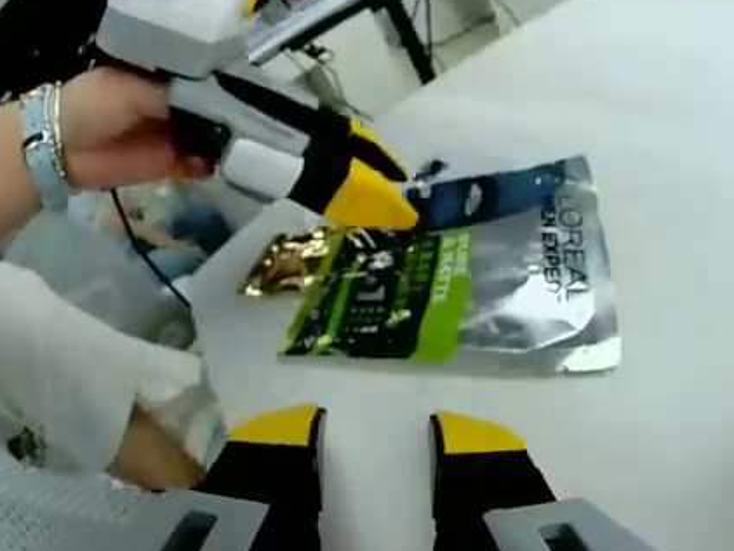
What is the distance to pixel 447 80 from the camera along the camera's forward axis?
34.5 cm

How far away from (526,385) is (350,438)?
71mm

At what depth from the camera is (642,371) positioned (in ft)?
0.319

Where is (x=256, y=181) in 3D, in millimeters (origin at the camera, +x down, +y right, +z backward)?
(-39, -47, -148)

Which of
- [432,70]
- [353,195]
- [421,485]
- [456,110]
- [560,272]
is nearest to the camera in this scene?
[421,485]

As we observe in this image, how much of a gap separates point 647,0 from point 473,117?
41.6 cm

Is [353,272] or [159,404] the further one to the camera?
[159,404]

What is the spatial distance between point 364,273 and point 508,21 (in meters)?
3.000

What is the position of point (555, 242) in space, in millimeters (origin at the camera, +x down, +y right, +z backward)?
(-14, 85, -150)

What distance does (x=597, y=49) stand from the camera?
0.840 feet

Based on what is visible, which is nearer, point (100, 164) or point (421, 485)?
point (421, 485)

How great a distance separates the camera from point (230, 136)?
141 millimetres

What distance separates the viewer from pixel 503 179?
19.2 cm

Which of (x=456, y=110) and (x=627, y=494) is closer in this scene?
(x=627, y=494)

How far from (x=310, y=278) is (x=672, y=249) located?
0.635 feet

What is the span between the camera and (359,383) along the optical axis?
15.6cm

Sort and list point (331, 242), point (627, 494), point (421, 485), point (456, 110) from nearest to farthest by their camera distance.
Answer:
point (627, 494) < point (421, 485) < point (331, 242) < point (456, 110)

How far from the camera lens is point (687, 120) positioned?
149mm

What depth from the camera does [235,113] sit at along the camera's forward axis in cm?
13.8

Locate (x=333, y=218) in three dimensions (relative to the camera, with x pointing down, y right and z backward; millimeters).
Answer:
(-27, -16, -175)

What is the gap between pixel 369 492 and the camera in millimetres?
120

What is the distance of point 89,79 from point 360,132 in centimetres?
15.7

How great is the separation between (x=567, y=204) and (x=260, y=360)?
182mm
